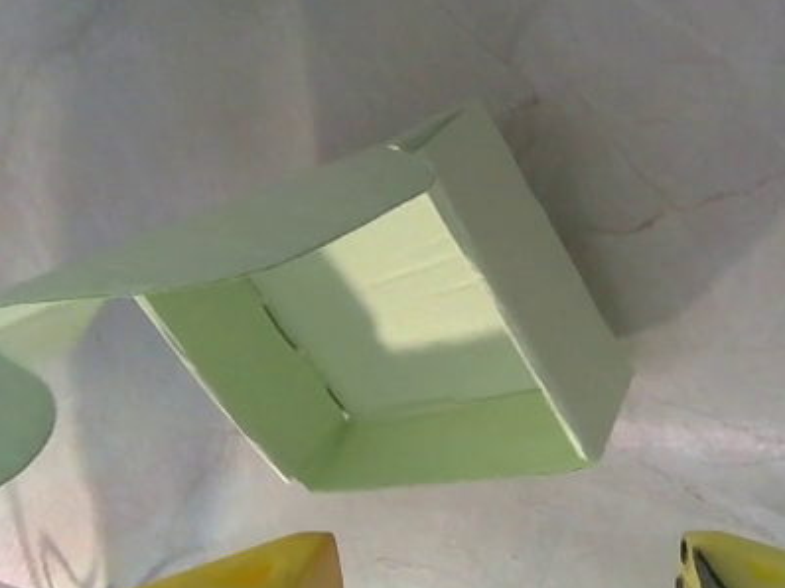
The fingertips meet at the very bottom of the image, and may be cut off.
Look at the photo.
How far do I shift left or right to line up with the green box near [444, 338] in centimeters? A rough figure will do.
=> 2 centimetres to the left.
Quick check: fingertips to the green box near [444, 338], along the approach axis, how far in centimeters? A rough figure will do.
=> About 18 centimetres.
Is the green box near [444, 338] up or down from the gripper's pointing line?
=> Down.
